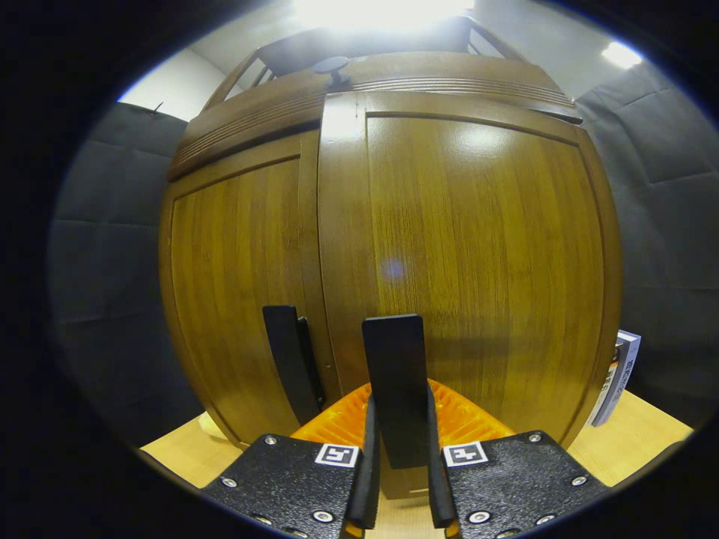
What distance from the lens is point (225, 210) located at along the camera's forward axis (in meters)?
0.222

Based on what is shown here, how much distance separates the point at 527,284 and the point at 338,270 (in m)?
0.153

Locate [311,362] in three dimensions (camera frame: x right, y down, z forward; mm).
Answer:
(-43, 87, 185)

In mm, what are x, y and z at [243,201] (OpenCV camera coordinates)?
(-122, -78, 218)

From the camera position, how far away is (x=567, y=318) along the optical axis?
0.156m

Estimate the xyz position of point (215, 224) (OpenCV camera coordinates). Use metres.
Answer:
(-0.159, -0.055, 0.225)

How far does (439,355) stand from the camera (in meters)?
0.173

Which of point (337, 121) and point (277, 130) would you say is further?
point (277, 130)

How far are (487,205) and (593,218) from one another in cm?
12.7

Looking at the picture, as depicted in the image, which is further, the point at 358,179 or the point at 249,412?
the point at 249,412

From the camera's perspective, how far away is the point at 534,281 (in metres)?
0.161

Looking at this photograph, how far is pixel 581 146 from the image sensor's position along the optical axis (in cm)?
14.3

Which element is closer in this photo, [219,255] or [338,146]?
[338,146]

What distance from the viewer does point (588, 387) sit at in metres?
0.147

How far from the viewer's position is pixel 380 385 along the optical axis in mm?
118

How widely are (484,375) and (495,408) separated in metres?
0.052

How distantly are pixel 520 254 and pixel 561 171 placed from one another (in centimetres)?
11.4

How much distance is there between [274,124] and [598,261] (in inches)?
14.71

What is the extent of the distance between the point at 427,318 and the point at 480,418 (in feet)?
0.336

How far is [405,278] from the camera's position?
6.76 inches

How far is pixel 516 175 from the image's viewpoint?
0.526 feet
